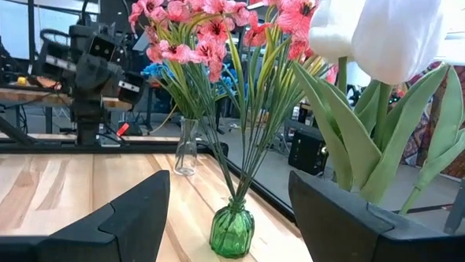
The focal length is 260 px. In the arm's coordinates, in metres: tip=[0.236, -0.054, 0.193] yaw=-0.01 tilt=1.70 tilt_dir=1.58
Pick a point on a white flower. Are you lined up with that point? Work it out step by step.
White flower: at (400, 31)
Going straight down, the gripper lands: below the picture
Error right in the picture ~ 0.054 m
Error up in the picture ~ 0.005 m
Picture right, in the arm's axes = (cos(yaw), sin(yaw)) = (cos(-0.01), sin(-0.01)) = (1.000, -0.010)
Picture up, in the arm's axes = (-sin(yaw), cos(yaw)) = (0.010, 1.000)
Move = error right * picture right + error up * picture up = 0.054 * (1.000, -0.010) + 0.005 * (0.010, 1.000) = (0.054, 0.004) m
Target = tip + move = (0.236, -0.054) + (0.054, 0.004) = (0.290, -0.050) m
Length of the move = sqrt(0.054**2 + 0.004**2) = 0.054 m
Lined up (within 0.02 m)? 0.054 >= 0.02, so no
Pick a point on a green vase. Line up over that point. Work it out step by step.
Green vase: at (232, 226)
Going straight down, the gripper lands: below the picture
Error right in the picture ~ 0.045 m
Error up in the picture ~ 0.234 m
Picture right, in the arm's axes = (cos(yaw), sin(yaw)) = (cos(-0.01), sin(-0.01)) = (1.000, -0.010)
Picture up, in the arm's axes = (-sin(yaw), cos(yaw)) = (0.010, 1.000)
Move = error right * picture right + error up * picture up = 0.045 * (1.000, -0.010) + 0.234 * (0.010, 1.000) = (0.047, 0.234) m
Target = tip + move = (0.236, -0.054) + (0.047, 0.234) = (0.283, 0.180) m
Length of the move = sqrt(0.047**2 + 0.234**2) = 0.239 m
Already lined up (within 0.02 m)? 0.239 >= 0.02, so no
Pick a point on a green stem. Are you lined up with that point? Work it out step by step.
Green stem: at (381, 110)
Going straight down, the gripper lands: below the picture
Error right in the picture ~ 0.077 m
Error up in the picture ~ 0.036 m
Picture right, in the arm's axes = (cos(yaw), sin(yaw)) = (cos(-0.01), sin(-0.01)) = (1.000, -0.010)
Picture up, in the arm's axes = (-sin(yaw), cos(yaw)) = (0.010, 1.000)
Move = error right * picture right + error up * picture up = 0.077 * (1.000, -0.010) + 0.036 * (0.010, 1.000) = (0.077, 0.035) m
Target = tip + move = (0.236, -0.054) + (0.077, 0.035) = (0.313, -0.019) m
Length of the move = sqrt(0.077**2 + 0.035**2) = 0.085 m
Lined up (within 0.02 m)? 0.085 >= 0.02, so no
